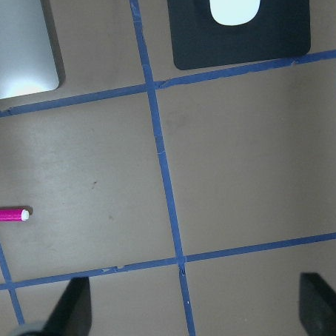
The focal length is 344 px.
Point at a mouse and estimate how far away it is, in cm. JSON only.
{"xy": [234, 1], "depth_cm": 38.4}
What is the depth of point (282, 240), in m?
0.47
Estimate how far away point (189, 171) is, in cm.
45.0
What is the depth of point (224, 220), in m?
0.47
